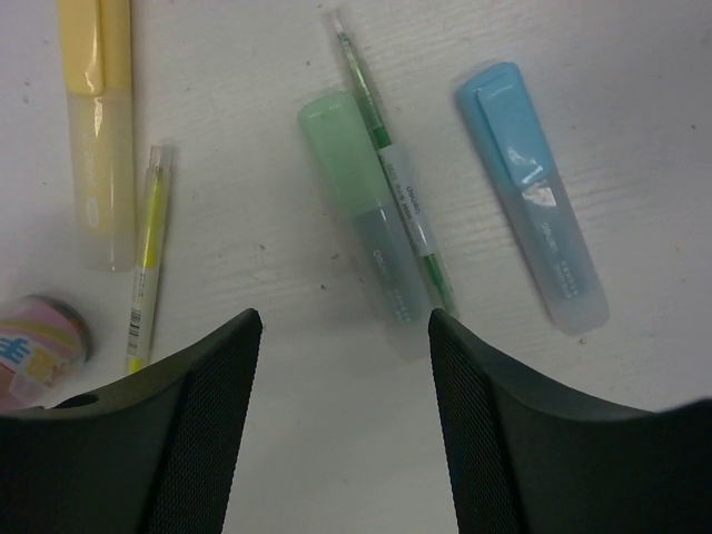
Say whether the yellow marker @ x=95, y=27 is less than 10 cm from the pincer tips.
Answer:
nope
my fingertips and the green cap, less than 10 cm apart?
Answer:
yep
pointing line of jaws within 2.1 cm of the green pen @ x=392, y=152
Answer:
nope
What is the projected distance from the fingertips to the green pen @ x=392, y=152 along the approach direction? I need it in centimetres. Leave out the unit.
Answer:
7.1
